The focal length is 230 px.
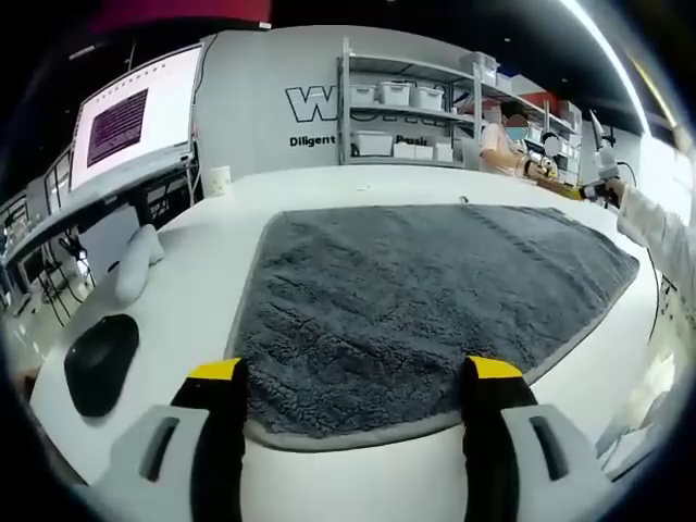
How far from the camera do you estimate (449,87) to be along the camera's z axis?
89.80 inches

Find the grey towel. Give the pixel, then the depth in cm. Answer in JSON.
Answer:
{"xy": [424, 299], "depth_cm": 16.7}

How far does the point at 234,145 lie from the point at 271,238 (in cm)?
260.9

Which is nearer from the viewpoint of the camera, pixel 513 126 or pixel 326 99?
pixel 513 126

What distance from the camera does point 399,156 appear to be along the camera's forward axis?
2.280 meters

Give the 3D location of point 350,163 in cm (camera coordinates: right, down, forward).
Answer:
(-2.1, -99.8, 222.0)

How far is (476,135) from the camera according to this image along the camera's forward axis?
6.730ft

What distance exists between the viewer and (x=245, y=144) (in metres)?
2.193

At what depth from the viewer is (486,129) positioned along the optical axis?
1249 millimetres

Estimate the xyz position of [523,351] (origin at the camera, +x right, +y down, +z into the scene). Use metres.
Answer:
(0.113, 0.060, 0.112)

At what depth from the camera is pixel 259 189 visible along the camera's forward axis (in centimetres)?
59.0

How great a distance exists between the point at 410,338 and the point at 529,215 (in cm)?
43.8

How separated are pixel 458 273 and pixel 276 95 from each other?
2829mm

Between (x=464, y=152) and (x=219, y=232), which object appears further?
(x=464, y=152)

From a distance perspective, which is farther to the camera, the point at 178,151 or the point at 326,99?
the point at 326,99

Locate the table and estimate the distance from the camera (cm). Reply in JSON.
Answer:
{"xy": [196, 294], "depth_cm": 17.5}

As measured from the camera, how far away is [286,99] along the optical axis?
209.5 cm

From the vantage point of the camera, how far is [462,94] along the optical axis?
234.2 cm

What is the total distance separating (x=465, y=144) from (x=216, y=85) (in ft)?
8.845
